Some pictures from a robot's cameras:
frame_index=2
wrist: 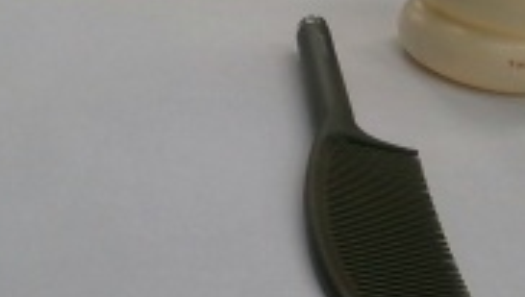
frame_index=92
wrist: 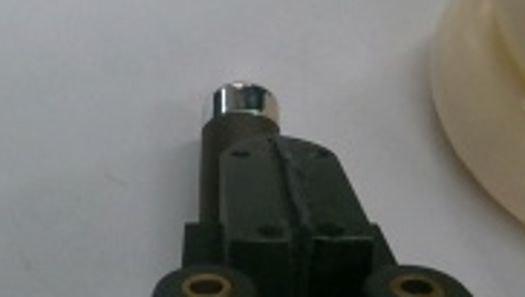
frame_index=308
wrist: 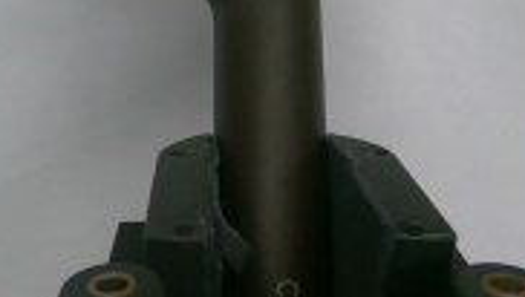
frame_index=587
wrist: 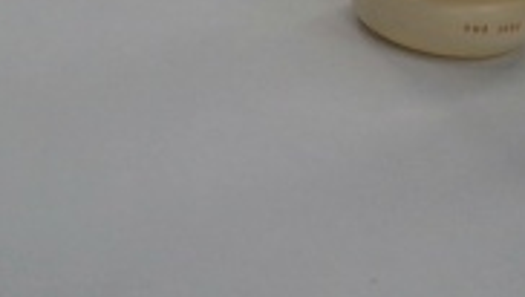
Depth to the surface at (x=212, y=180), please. approx. 244 mm
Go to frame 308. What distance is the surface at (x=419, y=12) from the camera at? approx. 181 mm
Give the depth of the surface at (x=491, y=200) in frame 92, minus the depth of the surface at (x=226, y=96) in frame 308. 80 mm
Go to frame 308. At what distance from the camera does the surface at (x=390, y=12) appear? approx. 180 mm
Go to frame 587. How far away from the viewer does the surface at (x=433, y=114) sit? approx. 301 mm
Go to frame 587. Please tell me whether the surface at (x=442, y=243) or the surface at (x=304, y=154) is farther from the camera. the surface at (x=304, y=154)
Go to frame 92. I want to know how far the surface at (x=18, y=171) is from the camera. approx. 148 mm
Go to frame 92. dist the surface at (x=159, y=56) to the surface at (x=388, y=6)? approx. 80 mm
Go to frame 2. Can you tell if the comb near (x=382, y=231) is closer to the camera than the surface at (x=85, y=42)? yes
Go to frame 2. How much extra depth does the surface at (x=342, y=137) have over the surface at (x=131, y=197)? approx. 38 mm
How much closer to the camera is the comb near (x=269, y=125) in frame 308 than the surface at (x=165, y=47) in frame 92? 88 mm
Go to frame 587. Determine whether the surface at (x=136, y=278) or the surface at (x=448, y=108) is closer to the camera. the surface at (x=136, y=278)
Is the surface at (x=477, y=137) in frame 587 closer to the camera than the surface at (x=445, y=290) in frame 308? no
